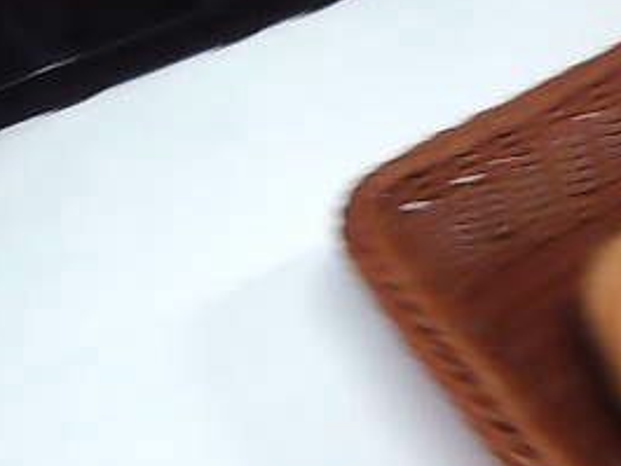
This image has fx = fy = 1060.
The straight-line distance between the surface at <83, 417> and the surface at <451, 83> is twenty-four centimetres.
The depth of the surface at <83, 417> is forty-three centimetres.
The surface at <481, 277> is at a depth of forty-three centimetres.
